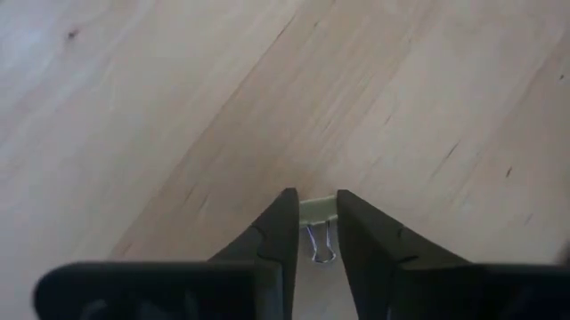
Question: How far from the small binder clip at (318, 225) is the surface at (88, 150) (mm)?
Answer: It's about 80 mm.

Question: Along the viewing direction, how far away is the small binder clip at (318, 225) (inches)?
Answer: The camera is 3.8 in from the small binder clip at (318, 225).

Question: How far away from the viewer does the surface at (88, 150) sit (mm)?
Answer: Around 96 mm.

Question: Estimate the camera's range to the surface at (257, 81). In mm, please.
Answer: It's 101 mm away.

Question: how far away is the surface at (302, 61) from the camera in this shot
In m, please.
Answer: Estimated at 0.102 m.

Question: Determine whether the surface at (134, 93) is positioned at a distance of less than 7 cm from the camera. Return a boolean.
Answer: False

